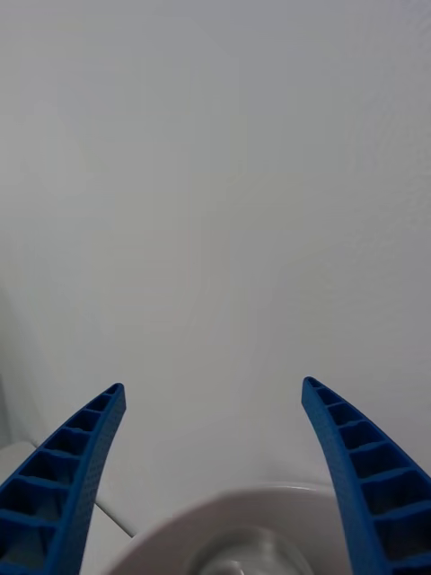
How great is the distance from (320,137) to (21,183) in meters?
0.35

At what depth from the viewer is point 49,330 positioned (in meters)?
0.45

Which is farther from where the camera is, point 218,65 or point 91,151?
point 91,151

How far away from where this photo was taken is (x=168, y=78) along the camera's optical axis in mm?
218

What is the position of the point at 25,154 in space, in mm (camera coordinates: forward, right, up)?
(370, -200, 141)

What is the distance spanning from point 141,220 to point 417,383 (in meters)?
0.21

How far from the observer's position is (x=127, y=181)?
0.867 ft

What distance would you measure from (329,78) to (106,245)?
8.43 inches

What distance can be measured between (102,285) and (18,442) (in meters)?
0.59

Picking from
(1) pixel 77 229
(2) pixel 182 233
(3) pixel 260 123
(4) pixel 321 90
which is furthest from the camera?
(1) pixel 77 229

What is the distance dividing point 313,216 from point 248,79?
0.262 feet

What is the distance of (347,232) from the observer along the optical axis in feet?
0.56

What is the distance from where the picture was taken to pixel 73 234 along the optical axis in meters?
0.34

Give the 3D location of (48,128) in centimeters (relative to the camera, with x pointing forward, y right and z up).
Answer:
(32.4, -15.3, 14.8)

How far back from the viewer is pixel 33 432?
0.62 m

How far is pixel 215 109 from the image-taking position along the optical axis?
0.20 m

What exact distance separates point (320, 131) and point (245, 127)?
1.72 inches

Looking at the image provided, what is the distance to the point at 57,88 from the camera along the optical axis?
0.976ft

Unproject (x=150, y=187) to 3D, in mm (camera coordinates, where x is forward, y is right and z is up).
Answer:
(251, -46, 72)

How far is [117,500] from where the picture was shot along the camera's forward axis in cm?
44.8

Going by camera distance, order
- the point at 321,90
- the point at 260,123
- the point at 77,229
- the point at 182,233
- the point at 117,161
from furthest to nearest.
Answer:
the point at 77,229 > the point at 117,161 > the point at 182,233 > the point at 260,123 > the point at 321,90

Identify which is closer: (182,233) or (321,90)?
(321,90)

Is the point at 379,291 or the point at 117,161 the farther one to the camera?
the point at 117,161
